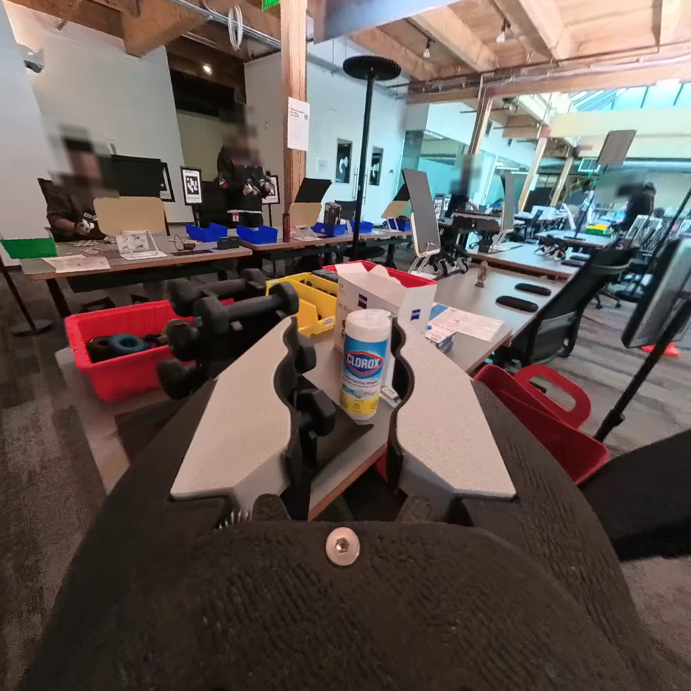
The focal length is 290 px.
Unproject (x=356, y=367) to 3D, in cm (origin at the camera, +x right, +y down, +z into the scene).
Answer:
(2.0, 4.3, 54.9)

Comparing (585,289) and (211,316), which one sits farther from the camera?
(585,289)

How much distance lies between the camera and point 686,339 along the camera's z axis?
10.377 ft

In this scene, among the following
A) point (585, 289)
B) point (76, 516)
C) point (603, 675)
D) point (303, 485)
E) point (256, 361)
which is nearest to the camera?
point (603, 675)

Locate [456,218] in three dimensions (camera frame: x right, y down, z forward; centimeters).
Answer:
(79.3, -90.8, 207.0)

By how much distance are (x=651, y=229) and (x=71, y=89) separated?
888.3 centimetres

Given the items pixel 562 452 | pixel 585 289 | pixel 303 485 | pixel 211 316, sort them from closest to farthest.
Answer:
pixel 211 316
pixel 303 485
pixel 562 452
pixel 585 289

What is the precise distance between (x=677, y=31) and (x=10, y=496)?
324.73 inches

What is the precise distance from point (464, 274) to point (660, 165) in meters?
5.426

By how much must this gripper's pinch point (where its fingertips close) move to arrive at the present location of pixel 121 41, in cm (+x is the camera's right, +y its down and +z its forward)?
(-368.6, -498.7, 461.7)

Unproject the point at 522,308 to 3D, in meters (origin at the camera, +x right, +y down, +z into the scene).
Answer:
(0.863, -0.182, 1.415)

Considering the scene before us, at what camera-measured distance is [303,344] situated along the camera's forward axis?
447 millimetres

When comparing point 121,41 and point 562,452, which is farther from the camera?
point 121,41

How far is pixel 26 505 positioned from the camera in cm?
114.2

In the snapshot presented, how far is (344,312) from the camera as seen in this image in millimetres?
782

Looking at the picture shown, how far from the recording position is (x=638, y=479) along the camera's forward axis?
41.7 centimetres

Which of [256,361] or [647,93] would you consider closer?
[256,361]

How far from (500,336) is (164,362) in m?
1.011

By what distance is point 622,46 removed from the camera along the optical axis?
177.81 inches

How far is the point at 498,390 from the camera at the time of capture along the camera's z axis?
2.700 feet

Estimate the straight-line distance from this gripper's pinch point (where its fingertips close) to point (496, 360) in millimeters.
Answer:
1944

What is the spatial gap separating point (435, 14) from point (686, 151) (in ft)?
13.834

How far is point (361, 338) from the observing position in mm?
519

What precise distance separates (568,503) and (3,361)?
2961 mm

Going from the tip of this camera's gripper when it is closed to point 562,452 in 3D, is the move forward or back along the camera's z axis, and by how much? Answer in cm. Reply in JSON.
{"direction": "forward", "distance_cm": 55.4}

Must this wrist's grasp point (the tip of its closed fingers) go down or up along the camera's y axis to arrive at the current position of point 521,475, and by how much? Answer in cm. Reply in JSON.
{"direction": "down", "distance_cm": 4.3}

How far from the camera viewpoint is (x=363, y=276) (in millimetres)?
798
